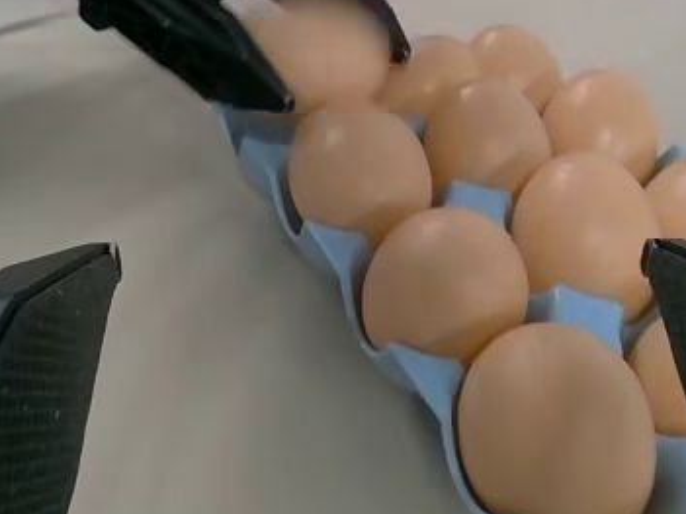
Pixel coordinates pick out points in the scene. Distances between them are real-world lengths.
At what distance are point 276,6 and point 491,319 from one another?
0.418 feet

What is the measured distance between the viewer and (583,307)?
0.215 metres

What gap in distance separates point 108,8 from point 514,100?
0.450ft

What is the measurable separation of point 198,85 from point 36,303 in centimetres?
17.6

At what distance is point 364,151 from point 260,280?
6.9cm

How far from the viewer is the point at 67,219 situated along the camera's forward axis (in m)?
0.280

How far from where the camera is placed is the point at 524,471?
17.1 centimetres

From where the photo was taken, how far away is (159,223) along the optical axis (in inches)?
11.20

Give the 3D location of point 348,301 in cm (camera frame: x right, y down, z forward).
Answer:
(0.2, 1.2, 22.1)

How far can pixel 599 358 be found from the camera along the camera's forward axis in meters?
0.180

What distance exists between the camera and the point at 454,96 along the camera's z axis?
0.846 feet

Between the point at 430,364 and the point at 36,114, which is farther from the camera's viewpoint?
the point at 36,114

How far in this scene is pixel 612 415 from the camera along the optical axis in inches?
6.74

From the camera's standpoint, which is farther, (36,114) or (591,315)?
(36,114)

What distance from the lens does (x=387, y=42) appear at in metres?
0.263

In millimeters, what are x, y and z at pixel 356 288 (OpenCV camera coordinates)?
(4, 9, 221)

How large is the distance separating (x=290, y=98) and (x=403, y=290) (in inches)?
2.63

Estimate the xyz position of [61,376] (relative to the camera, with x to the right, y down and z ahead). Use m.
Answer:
(-0.030, 0.013, 0.084)

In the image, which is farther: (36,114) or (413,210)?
(36,114)

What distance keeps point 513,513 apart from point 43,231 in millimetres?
187

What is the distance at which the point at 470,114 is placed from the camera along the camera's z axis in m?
0.252
